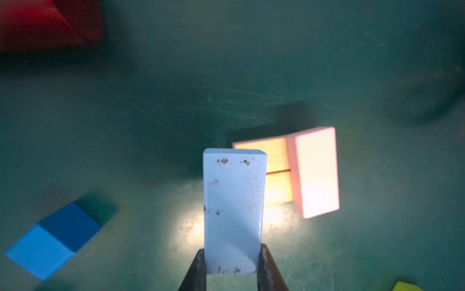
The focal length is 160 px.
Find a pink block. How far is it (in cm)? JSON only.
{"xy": [312, 143], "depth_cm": 11.4}
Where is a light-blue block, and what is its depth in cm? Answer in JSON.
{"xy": [235, 169], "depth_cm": 7.5}
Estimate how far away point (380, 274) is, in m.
0.184
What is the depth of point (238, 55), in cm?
12.3
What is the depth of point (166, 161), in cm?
13.2
